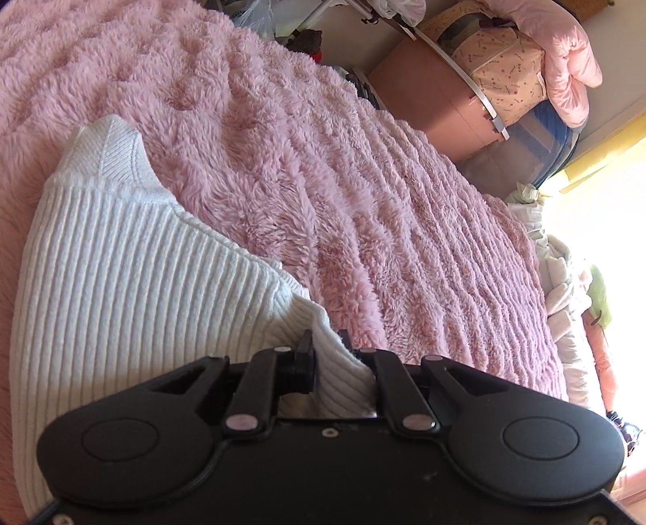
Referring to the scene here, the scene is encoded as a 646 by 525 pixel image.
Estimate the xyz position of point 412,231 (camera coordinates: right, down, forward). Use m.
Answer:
(0.115, -0.046, 0.419)

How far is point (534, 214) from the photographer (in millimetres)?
1092

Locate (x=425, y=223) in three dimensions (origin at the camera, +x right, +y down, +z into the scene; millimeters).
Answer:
(152, -65, 471)

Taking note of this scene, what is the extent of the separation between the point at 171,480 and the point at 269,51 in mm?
577

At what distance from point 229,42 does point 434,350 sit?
502 millimetres

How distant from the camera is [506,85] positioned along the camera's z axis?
0.84m

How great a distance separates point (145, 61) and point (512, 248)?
110.6cm

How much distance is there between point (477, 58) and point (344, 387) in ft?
3.94

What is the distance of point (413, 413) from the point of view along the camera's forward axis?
63 millimetres

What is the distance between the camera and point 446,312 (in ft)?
1.16

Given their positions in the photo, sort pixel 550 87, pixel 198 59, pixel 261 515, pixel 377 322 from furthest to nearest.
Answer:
1. pixel 550 87
2. pixel 198 59
3. pixel 377 322
4. pixel 261 515

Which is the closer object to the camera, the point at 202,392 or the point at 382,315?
the point at 202,392

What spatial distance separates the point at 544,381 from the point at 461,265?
0.52 m

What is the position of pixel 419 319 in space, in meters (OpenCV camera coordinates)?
(0.094, 0.060, 0.310)

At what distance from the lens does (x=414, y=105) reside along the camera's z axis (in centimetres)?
106.8

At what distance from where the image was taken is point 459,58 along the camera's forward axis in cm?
87.0

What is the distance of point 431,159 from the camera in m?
0.68

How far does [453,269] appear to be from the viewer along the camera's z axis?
444 millimetres

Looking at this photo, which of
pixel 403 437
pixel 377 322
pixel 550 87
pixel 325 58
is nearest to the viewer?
pixel 403 437

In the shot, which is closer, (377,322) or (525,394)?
(525,394)

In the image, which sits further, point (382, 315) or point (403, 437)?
point (382, 315)

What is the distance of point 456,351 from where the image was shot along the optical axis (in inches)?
13.39

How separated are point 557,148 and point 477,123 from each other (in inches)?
17.32
